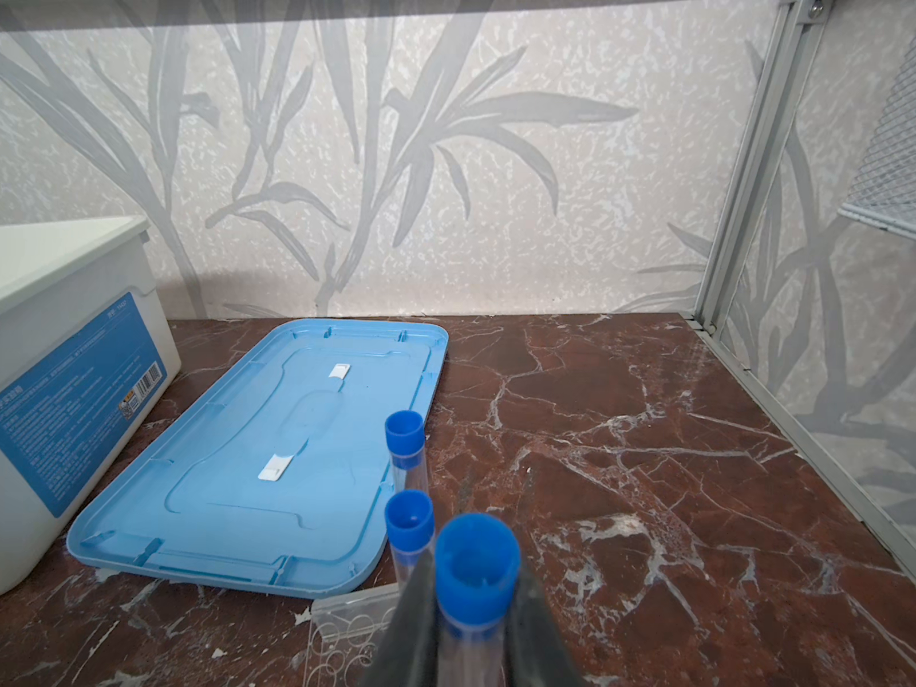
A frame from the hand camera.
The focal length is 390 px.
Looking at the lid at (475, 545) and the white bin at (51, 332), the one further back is the white bin.
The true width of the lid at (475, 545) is 16mm.
